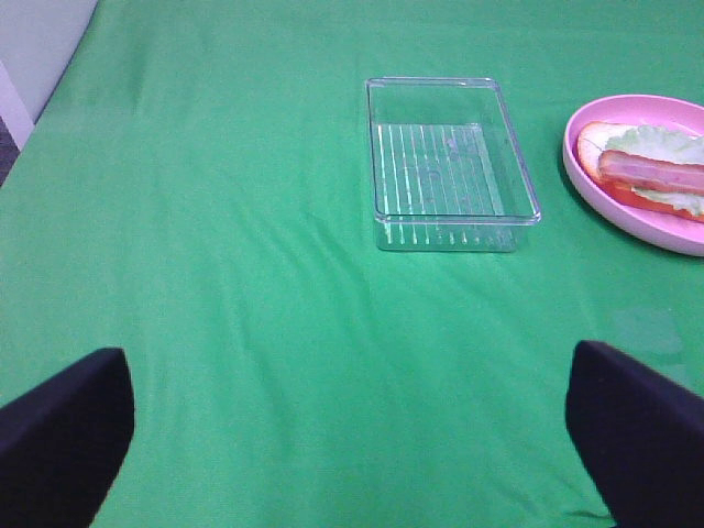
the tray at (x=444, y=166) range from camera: 53.9 cm
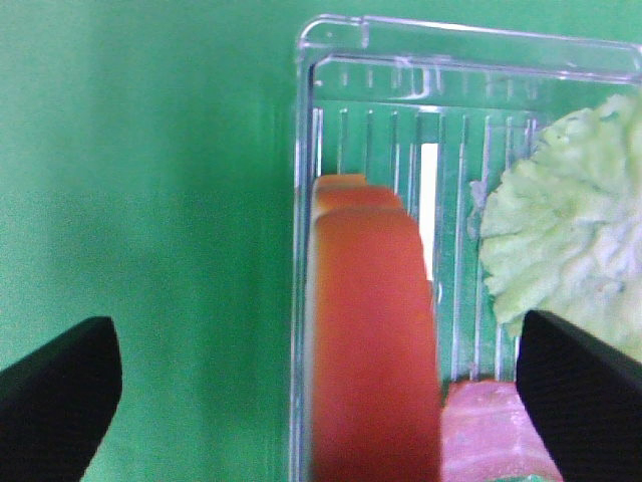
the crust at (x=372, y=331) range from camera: 7.8 cm
